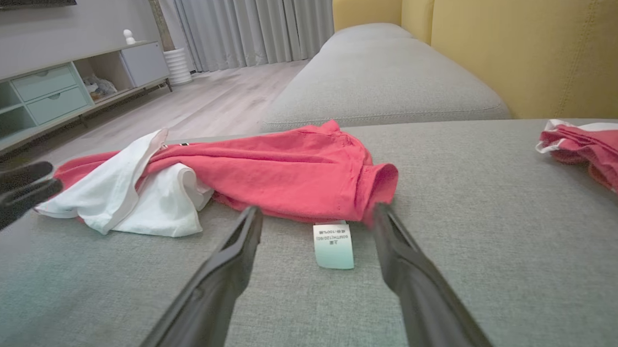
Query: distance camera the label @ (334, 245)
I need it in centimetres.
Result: 18.0
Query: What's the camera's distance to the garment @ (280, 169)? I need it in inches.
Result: 9.7
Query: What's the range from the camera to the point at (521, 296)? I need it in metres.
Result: 0.148
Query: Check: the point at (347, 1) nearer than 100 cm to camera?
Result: no
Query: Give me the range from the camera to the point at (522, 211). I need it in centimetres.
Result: 20.1
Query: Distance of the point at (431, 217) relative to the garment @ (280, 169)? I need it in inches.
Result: 5.2
